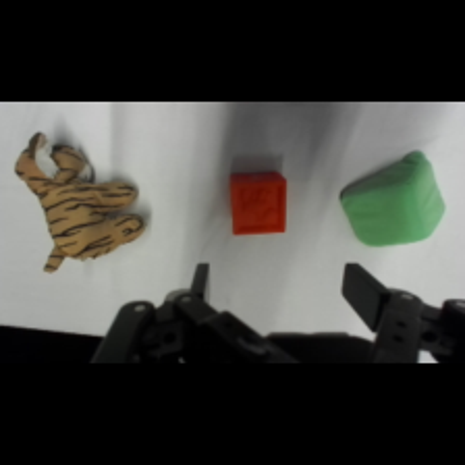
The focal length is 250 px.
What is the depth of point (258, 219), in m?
0.267
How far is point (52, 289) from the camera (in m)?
0.365
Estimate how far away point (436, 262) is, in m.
0.339
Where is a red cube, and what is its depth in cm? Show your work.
Pixel: (258, 202)
Endpoints: (231, 203), (285, 203)
Span in the image = 285 - 231 = 54 px
Actual span ≈ 5.6 cm
Depth = focal length · actual span / span in the image = 250 · 5.6 / 54 = 25.9 cm
